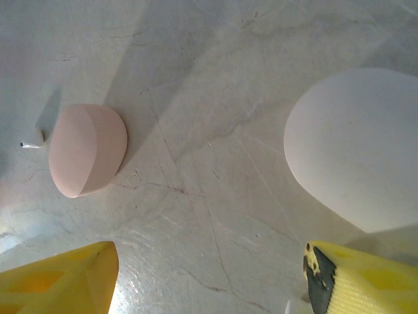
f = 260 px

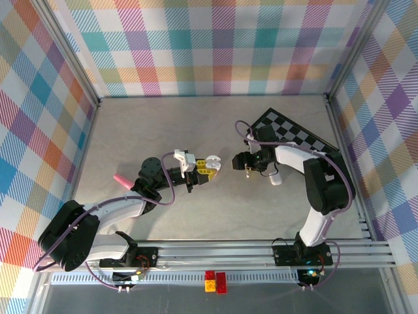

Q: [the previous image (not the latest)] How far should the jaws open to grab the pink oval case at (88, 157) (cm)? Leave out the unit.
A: 4.8
